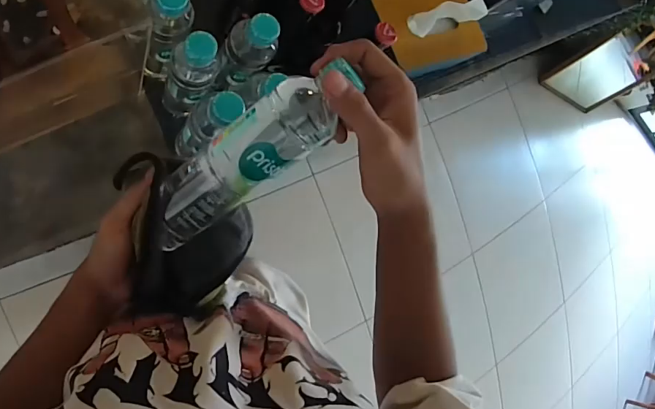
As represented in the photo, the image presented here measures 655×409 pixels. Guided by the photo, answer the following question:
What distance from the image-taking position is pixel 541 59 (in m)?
2.131

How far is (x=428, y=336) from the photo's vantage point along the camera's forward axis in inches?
15.66

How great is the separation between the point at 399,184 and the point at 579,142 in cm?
249.8

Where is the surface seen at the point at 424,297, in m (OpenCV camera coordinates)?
(0.088, 0.080, 0.384)

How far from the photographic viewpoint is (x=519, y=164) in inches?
82.85

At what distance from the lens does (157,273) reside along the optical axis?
0.356 m

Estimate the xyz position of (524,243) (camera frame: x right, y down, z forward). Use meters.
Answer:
(1.000, 0.197, 2.078)

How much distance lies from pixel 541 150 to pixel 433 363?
2108 millimetres

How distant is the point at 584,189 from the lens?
231.7 cm

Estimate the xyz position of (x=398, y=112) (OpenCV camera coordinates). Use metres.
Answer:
(0.054, -0.066, 0.324)

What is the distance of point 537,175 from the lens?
2131 mm

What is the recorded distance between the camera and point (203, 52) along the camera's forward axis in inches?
15.62

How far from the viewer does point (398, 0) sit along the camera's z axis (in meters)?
0.641

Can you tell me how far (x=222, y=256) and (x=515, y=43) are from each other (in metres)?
0.823

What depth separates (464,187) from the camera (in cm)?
190.8
